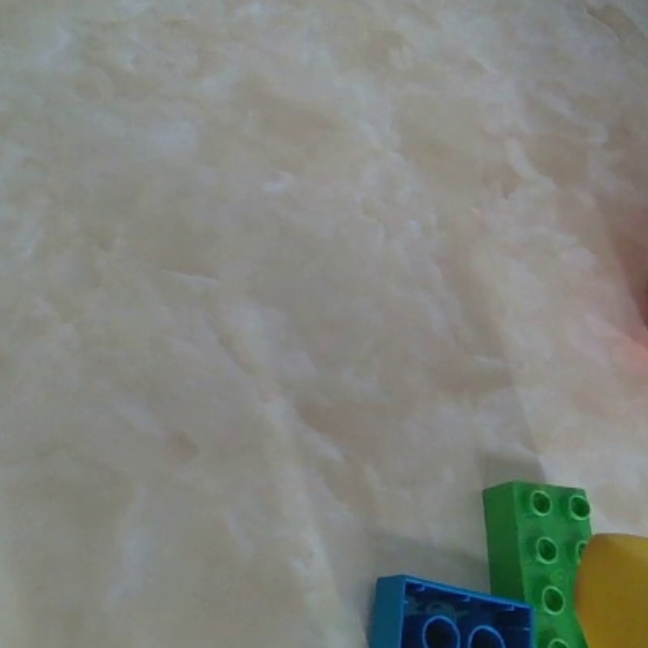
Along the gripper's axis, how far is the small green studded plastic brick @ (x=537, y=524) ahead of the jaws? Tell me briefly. About 4.1 in, forward only.
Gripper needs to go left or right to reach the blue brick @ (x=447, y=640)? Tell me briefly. Right, as far as I can tell.
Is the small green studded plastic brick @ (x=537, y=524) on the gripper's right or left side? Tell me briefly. Confirmed: right.
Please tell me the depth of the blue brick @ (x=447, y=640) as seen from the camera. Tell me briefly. Looks like 7.9 in.
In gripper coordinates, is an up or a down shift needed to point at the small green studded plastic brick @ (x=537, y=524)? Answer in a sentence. You'd move down.
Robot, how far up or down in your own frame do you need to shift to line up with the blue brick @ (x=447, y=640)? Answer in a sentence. Move 4.1 in down.
